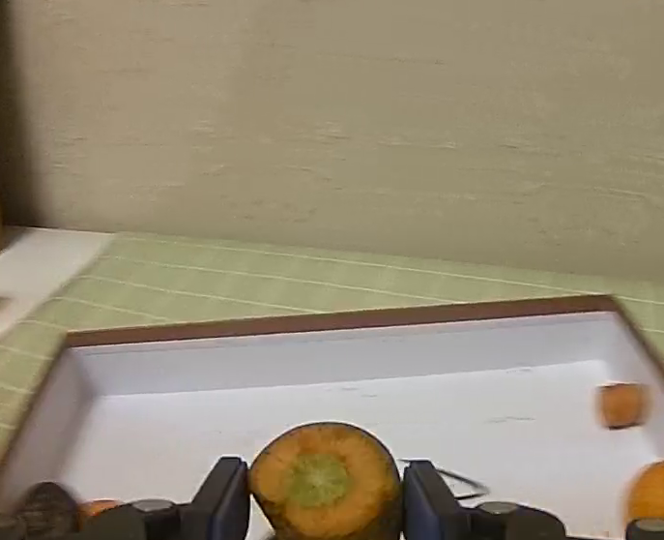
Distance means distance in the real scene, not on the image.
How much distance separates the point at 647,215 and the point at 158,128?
415 mm

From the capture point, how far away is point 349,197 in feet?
1.931

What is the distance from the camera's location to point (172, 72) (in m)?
0.592

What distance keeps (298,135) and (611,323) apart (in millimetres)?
298

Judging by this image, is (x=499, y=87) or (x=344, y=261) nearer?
(x=499, y=87)

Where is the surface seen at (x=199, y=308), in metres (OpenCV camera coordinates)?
(-0.094, 0.027, 0.508)

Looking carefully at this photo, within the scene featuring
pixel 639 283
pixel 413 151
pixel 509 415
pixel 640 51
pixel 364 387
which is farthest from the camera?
pixel 413 151

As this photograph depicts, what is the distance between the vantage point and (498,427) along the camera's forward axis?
376mm

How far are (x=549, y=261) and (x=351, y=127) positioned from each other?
0.621ft

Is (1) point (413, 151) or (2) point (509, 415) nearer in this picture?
(2) point (509, 415)

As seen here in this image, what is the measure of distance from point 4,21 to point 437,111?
427mm

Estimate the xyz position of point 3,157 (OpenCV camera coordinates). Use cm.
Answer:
(-34.4, -12.1, 69.6)

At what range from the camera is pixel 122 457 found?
0.374 m

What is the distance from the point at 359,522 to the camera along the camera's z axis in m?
0.132

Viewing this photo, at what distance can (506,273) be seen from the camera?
1.728 ft

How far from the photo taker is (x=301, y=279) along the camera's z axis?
21.20 inches

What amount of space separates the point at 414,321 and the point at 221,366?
11.5 cm

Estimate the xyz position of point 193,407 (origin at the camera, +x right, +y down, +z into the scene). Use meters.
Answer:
(-0.080, 0.079, 0.408)

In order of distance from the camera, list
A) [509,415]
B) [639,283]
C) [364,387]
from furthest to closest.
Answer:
1. [639,283]
2. [364,387]
3. [509,415]

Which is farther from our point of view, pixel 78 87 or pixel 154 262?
pixel 78 87

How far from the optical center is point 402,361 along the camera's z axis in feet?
1.370

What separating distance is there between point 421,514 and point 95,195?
2.029ft

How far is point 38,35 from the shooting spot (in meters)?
0.619
